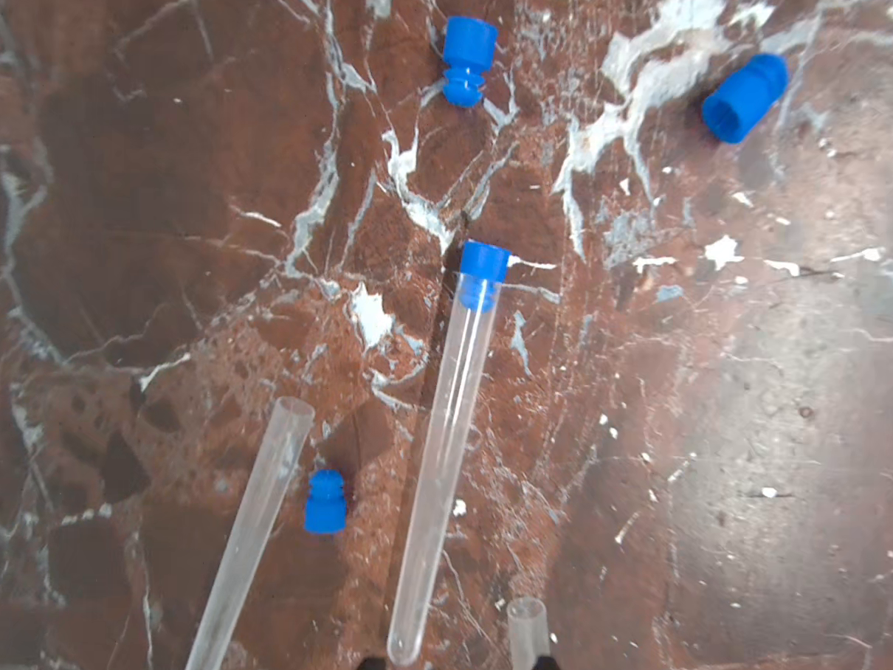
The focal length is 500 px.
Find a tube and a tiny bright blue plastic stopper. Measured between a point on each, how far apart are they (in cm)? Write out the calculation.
Tube: pixel (291, 423), depth ≈ 19.1 cm
Tiny bright blue plastic stopper: pixel (325, 515), depth ≈ 19.1 cm
Gap in the image plane ≈ 3.6 cm
Depth gap = 19.1 - 19.1 = 0.0 cm
Total distance = √(gap in the image plane² + depth gap²) = √(3.6² + 0.0²) = 3.6 cm
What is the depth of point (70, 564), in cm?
22.9
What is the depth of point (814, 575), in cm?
18.5
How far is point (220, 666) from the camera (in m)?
0.231
